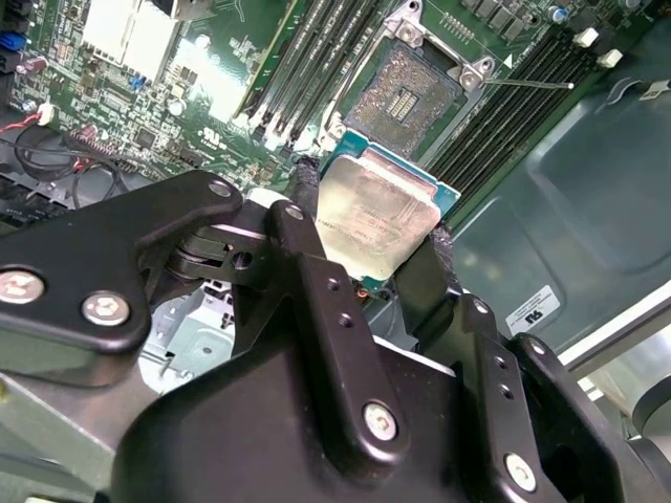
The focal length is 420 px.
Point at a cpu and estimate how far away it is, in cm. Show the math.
Location: (377, 215)
Opposite edges: (319, 181), (419, 243)
Apparent size = sqrt((419 - 319)^2 + (243 - 181)^2) = 118 px
Real size: about 4.2 cm
Distance from the camera = focal length * real size / apparent size = 420 * 4.2 / 118 = 14.9 cm
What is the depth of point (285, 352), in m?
0.074
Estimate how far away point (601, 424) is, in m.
0.092
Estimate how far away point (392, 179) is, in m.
0.137
